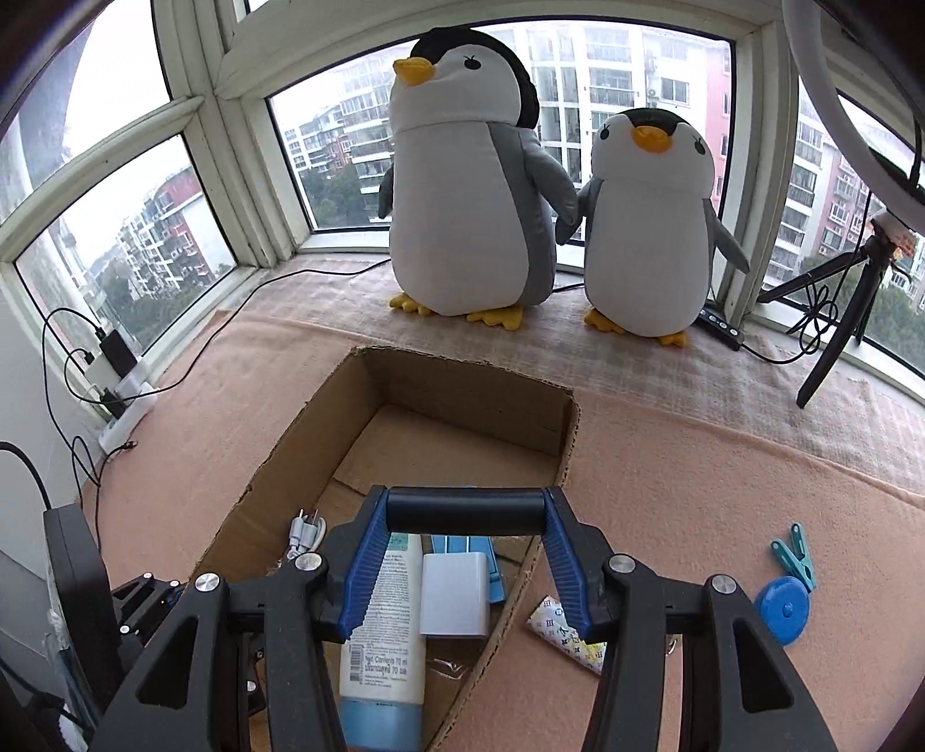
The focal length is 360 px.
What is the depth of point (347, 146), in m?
0.421
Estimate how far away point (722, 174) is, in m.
0.241
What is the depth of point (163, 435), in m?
0.329
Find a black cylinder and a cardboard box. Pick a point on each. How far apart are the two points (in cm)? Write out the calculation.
Black cylinder: pixel (466, 510), depth: about 11.3 cm
Cardboard box: pixel (463, 378), depth: about 23.7 cm
Offset across the image: about 5.1 cm
Depth offset = 23.7 - 11.3 = 12.4 cm
Total distance = sqrt(offset across the image^2 + depth offset^2) = sqrt(5.1^2 + 12.4^2) = 13.4 cm
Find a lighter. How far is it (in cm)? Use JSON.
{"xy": [557, 630], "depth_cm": 16.7}
